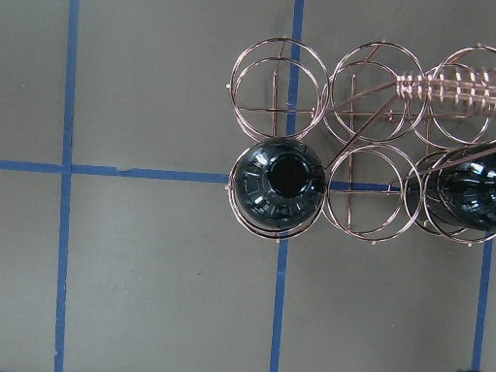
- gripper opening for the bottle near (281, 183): 7.0 cm
